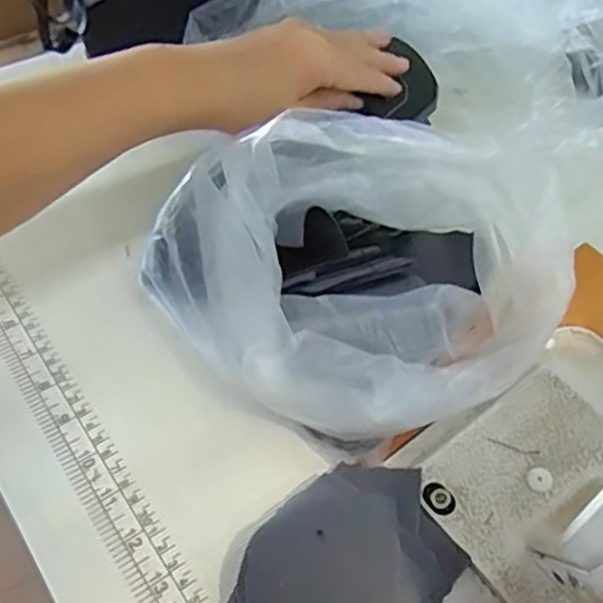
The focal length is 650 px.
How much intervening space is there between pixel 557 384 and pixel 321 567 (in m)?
0.150

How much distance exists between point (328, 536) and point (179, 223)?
175 mm

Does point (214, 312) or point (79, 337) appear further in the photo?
point (79, 337)

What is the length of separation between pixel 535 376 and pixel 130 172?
30.4 centimetres

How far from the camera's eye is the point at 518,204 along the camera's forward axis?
0.338 meters

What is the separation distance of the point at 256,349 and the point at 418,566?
12.2 centimetres

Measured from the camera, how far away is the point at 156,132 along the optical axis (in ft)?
1.208

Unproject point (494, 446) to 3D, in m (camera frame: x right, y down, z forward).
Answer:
(0.094, 0.071, 0.305)

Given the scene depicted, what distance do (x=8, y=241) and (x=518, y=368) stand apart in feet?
1.053

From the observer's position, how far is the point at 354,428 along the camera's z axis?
304 mm

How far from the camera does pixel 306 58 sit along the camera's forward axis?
14.64 inches

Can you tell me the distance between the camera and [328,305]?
32.7 centimetres

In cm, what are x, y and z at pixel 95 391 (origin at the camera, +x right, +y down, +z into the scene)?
(-11.1, 5.0, 36.0)

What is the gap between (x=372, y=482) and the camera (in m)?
0.303

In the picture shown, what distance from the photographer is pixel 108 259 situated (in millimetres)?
422

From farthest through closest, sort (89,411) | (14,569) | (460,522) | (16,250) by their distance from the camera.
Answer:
(14,569), (16,250), (89,411), (460,522)

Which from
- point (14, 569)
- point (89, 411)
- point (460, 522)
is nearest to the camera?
point (460, 522)

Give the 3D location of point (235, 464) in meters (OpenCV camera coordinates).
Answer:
(-0.034, 0.084, 0.329)

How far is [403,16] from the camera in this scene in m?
0.477

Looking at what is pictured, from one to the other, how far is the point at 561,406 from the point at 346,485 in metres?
0.115

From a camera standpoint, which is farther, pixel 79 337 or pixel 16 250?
pixel 16 250

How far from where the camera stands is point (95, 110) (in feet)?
1.109

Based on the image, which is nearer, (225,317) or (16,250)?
(225,317)
